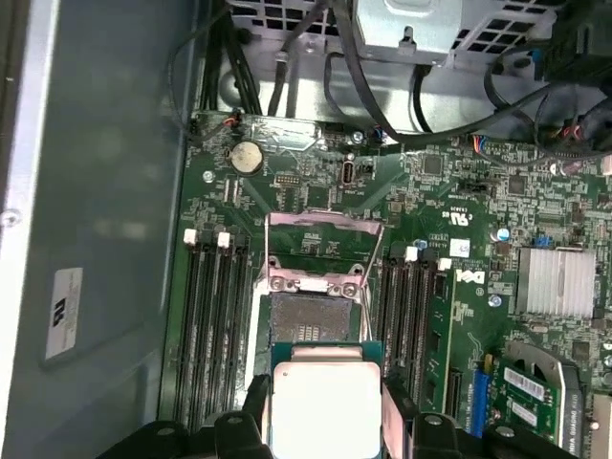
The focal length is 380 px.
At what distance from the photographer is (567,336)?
25.1 cm

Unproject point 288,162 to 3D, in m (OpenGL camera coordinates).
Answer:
(-0.011, 0.048, -0.250)

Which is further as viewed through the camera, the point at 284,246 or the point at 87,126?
the point at 284,246

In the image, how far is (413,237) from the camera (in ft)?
0.820

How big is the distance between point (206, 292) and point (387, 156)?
5.82 inches

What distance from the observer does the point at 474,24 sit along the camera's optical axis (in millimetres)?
233

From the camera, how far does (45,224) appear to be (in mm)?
116

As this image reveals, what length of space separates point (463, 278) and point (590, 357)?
101 mm

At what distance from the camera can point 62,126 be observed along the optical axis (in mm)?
118

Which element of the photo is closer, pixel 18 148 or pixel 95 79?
pixel 18 148

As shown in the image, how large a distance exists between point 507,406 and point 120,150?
24.2 cm

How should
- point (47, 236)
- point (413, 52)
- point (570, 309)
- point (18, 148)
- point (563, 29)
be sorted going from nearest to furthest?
1. point (18, 148)
2. point (47, 236)
3. point (413, 52)
4. point (563, 29)
5. point (570, 309)

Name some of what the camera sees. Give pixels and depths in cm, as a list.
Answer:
- cpu (325, 406): 14.8 cm
- socket (308, 320): 24.3 cm

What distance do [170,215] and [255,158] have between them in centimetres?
6.4

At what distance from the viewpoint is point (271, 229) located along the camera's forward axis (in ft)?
0.809

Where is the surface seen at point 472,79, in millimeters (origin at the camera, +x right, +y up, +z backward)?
(120, 111, -269)

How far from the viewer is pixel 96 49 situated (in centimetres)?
13.0

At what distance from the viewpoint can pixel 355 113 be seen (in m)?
0.265
